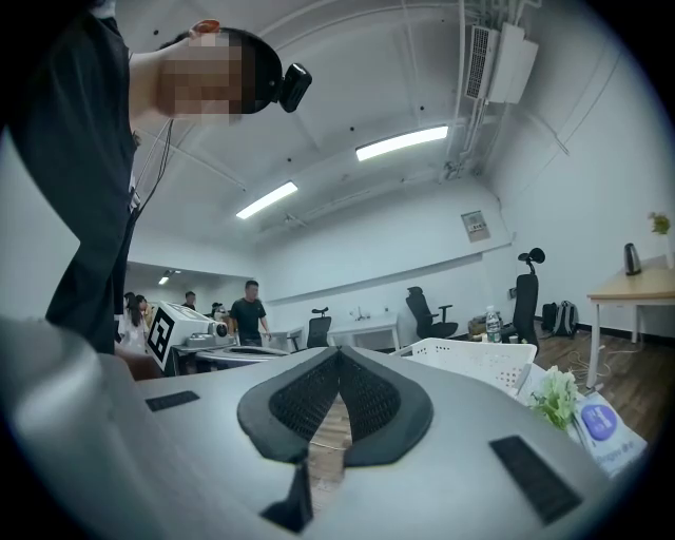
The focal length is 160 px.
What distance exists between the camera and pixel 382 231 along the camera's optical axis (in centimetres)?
298.0

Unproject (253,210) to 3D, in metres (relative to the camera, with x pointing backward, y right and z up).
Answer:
(-2.335, -1.377, 0.955)

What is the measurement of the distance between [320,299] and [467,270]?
9.697ft

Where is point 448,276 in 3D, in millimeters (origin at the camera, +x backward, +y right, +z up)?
(-2547, 1984, -139)

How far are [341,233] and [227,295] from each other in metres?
4.045

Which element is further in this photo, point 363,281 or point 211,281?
point 211,281

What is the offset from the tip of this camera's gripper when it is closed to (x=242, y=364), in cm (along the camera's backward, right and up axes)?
(-2.1, -8.6, -3.9)

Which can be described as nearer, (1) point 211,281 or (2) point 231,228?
(2) point 231,228

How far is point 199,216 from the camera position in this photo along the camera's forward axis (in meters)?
2.695

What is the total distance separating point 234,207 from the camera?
287.0cm

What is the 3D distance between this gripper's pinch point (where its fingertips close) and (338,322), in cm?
326.4

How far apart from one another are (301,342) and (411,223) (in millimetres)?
3467

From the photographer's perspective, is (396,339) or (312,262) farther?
(312,262)

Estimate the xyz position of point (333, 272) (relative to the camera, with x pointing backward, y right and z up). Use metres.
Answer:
(-3.242, -0.096, -0.072)

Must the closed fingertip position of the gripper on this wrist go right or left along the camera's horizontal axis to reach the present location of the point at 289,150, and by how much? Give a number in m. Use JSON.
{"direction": "left", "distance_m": 0.736}

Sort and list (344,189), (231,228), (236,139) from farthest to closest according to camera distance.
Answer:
1. (231,228)
2. (344,189)
3. (236,139)

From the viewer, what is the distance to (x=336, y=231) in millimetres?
3301

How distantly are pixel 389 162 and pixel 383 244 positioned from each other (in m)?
1.511

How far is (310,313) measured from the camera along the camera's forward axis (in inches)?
135.61

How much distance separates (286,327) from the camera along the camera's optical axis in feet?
11.887

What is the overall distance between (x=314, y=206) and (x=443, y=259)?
2667mm

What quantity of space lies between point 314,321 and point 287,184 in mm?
2320

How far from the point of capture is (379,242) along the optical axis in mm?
2981

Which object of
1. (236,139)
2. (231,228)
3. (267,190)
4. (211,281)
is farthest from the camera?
(211,281)

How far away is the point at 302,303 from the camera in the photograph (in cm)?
354.6

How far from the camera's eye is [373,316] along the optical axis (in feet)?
9.567

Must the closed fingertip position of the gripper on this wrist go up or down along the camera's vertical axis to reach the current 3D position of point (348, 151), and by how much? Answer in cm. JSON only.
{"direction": "up", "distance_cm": 177.4}
